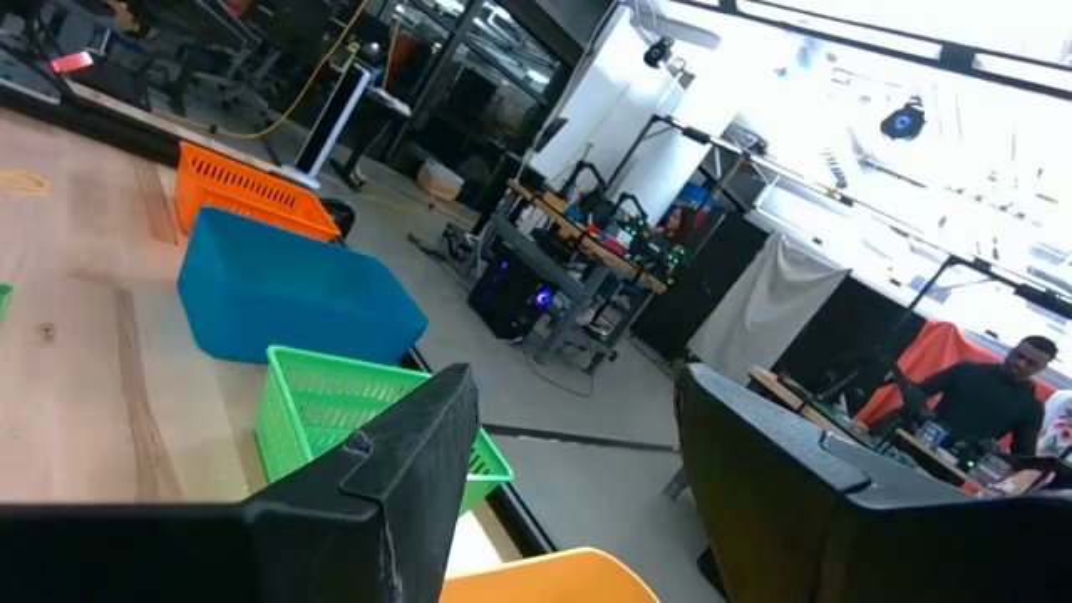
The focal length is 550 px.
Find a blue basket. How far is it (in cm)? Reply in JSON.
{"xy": [332, 317], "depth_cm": 42.5}
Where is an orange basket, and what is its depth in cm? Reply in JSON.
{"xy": [237, 181], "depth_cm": 61.4}
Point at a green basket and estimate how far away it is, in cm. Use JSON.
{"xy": [325, 394], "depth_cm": 37.6}
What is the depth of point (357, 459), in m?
0.07
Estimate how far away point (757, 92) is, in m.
4.22
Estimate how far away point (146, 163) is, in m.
0.60
